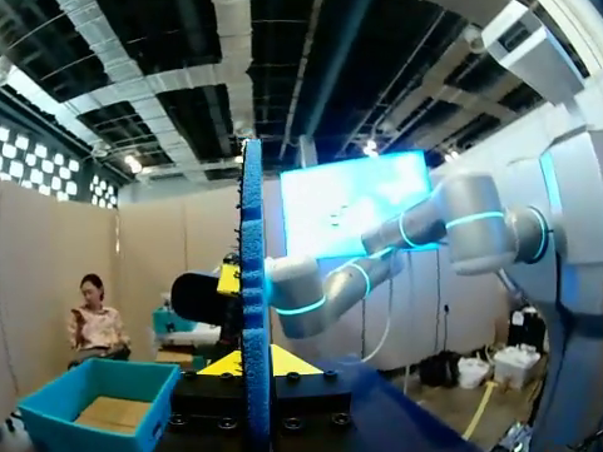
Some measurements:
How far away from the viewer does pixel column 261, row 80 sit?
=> 4.36 m
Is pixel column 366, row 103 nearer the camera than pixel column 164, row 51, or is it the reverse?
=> pixel column 164, row 51
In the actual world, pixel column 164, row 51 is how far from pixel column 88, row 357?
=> 4.12 m
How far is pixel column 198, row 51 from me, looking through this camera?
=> 3.25 m
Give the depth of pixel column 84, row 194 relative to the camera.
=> 4.41 m
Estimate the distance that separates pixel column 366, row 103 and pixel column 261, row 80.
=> 2.25 m
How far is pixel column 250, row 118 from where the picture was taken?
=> 5.03 m
